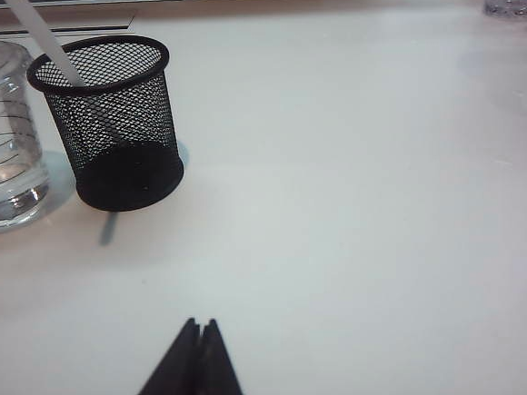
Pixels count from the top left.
How much must you move, and which ways, to put your fingers on the straw seen at (33,27) in centimeters? Round it. -> Left: 10 centimeters, up: 3 centimeters, forward: 16 centimeters
